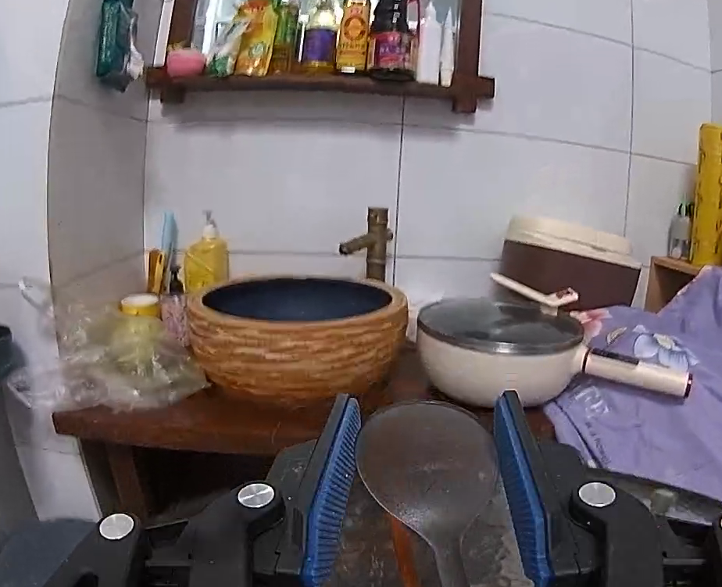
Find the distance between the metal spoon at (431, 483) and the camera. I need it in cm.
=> about 11.2cm
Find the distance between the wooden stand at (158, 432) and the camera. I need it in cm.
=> about 64.9cm
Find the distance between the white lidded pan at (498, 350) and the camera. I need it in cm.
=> about 66.8cm
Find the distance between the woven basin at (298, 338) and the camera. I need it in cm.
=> about 65.9cm
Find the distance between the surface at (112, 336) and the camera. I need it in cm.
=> about 72.2cm
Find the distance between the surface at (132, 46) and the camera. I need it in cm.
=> about 72.6cm
